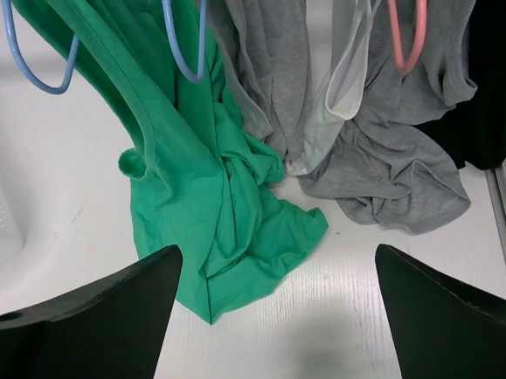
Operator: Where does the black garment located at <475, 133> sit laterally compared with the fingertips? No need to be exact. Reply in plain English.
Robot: About 228 millimetres right, I think.
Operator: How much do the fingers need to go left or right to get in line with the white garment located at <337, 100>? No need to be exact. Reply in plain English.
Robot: Just about 51 millimetres right.
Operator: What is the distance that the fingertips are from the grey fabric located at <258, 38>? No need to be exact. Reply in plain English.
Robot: I'd put it at 320 millimetres.
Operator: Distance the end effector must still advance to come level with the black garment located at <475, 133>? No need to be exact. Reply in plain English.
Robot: 241 millimetres.
